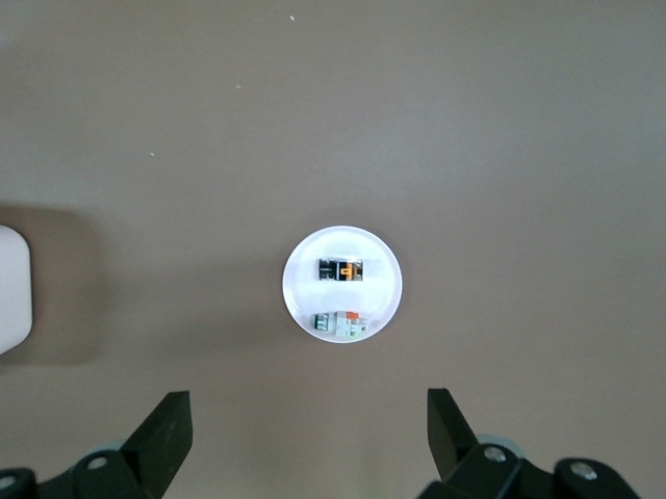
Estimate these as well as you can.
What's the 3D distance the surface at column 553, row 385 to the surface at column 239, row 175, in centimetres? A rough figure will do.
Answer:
61
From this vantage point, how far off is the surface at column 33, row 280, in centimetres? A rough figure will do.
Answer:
64
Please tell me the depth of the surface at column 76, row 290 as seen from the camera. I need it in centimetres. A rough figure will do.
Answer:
64
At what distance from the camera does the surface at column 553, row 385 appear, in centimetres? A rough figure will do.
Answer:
66
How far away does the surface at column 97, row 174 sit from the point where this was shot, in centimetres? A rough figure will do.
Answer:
62
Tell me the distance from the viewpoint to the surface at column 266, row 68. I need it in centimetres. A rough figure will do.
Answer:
60
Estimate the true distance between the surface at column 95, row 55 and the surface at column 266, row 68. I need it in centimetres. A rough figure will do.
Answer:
26
